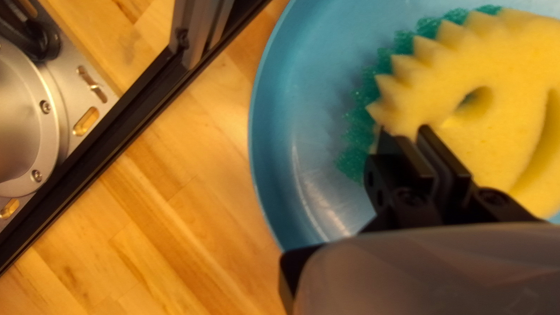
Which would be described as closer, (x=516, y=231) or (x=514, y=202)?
(x=516, y=231)

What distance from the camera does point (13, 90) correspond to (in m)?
0.233

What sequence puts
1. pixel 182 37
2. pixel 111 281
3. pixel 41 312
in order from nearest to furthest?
pixel 182 37 → pixel 111 281 → pixel 41 312

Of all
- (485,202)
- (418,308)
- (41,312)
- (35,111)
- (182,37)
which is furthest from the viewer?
(41,312)

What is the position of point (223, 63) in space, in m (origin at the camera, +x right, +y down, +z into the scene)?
(-0.035, -0.058, 0.224)

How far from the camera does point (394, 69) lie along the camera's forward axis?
156 mm

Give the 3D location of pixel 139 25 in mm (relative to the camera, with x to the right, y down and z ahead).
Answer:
(-91, -85, 231)

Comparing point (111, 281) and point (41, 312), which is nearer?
point (111, 281)

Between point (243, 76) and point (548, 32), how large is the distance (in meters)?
0.147

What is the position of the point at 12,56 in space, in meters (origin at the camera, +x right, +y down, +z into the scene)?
(-0.186, -0.071, 0.244)

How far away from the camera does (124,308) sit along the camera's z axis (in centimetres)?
29.6

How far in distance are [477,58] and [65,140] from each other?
26.2 cm

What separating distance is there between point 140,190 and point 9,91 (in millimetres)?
107

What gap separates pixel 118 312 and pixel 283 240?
6.99 inches

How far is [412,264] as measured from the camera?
0.073m

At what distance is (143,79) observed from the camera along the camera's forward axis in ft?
0.713

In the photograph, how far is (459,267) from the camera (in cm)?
7.3

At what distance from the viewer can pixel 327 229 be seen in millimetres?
231

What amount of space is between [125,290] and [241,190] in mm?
140

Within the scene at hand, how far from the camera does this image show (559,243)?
0.078 meters

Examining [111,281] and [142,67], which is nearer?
[142,67]

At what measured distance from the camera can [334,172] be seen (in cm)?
22.1

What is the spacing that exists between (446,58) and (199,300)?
0.761ft
